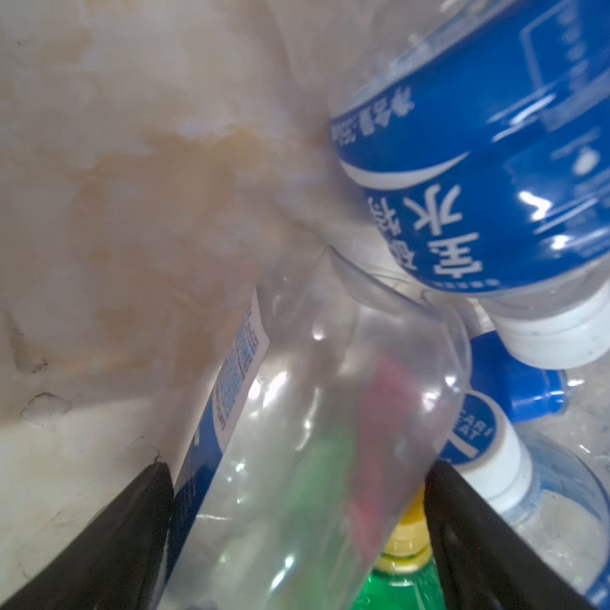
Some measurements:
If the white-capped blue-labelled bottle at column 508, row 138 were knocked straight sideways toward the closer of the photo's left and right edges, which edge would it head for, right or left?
Right
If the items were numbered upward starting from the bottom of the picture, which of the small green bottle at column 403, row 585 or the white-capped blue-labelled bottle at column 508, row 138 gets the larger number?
The white-capped blue-labelled bottle
